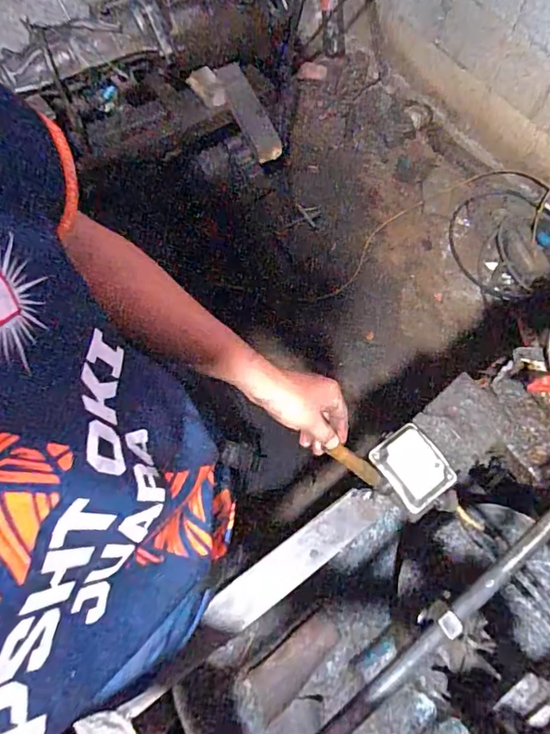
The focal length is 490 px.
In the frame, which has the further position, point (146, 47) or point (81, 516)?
point (146, 47)

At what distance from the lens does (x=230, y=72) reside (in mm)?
1023

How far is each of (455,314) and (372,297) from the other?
0.27 metres

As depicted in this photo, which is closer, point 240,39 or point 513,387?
point 513,387

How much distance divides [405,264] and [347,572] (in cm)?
101.1

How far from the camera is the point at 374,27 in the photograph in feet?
5.56

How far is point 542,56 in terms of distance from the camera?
128.2 centimetres

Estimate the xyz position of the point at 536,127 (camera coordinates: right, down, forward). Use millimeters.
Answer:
(838, -767, 1434)

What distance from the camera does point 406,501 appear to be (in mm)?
590

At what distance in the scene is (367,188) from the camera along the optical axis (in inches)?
65.91

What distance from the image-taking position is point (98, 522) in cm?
30.0

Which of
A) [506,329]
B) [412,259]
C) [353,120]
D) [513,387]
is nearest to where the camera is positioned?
[513,387]

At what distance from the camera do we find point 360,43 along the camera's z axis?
5.942ft

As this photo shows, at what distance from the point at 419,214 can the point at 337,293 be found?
438 mm

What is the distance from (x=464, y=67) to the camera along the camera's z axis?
1528 mm

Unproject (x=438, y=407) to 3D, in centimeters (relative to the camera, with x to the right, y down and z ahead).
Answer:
(22.9, 5.2, 66.4)

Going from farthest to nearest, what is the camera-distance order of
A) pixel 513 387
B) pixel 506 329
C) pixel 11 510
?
pixel 506 329, pixel 513 387, pixel 11 510

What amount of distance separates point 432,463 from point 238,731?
642 millimetres

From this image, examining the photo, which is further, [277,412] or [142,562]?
[277,412]

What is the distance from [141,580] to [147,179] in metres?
1.13

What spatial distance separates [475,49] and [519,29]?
0.18 m

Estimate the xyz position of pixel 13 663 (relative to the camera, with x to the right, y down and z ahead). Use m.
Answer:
(-0.130, 0.147, 0.272)

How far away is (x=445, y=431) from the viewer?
653mm
